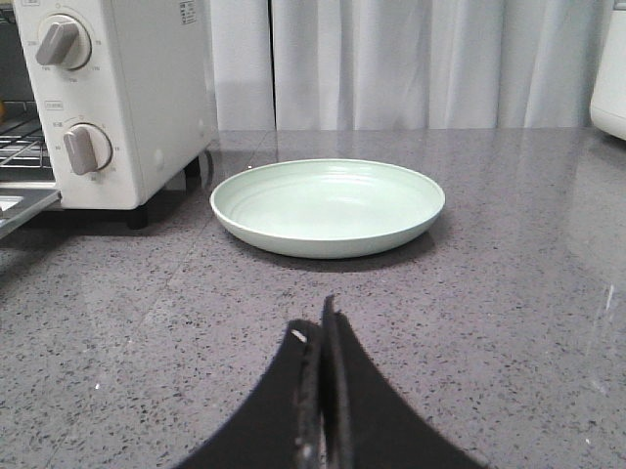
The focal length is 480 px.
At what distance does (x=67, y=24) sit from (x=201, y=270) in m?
0.185

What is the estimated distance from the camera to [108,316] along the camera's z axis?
0.298 metres

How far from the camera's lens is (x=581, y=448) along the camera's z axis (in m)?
0.201

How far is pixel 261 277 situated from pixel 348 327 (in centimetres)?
23.2

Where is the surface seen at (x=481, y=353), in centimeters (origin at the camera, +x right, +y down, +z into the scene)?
(9.1, 6.9, 25.8)

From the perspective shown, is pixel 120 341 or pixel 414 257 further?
pixel 414 257

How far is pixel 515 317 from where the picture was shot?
0.287 m

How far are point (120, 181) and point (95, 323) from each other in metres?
0.124

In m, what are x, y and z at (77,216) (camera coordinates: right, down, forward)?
(-0.203, -0.006, 0.423)

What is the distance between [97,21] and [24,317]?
197 millimetres

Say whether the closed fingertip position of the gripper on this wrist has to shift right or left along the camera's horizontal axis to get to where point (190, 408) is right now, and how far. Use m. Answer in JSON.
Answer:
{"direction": "left", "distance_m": 0.059}

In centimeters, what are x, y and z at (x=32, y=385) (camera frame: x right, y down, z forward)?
(-13.9, 8.1, 24.3)

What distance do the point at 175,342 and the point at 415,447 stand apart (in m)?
0.229

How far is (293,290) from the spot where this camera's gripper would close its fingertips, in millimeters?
204

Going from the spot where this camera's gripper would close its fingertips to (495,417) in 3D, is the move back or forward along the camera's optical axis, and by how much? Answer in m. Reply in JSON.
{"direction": "forward", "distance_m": 0.101}

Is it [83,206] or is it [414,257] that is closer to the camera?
[414,257]

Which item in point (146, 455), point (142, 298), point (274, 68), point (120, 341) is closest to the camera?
point (146, 455)

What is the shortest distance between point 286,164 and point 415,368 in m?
0.289

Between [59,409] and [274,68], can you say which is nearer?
[59,409]

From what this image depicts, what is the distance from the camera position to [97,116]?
352 mm

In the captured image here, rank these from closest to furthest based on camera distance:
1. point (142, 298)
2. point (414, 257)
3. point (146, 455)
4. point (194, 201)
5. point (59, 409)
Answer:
point (146, 455), point (59, 409), point (142, 298), point (414, 257), point (194, 201)

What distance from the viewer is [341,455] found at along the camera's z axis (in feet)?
0.212

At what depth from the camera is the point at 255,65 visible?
723 millimetres

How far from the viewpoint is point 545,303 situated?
0.299 metres

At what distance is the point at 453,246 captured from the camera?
14.65 inches

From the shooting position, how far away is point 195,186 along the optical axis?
0.518 m

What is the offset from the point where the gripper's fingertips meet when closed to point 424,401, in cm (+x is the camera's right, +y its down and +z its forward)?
(5.1, 5.2, 11.1)
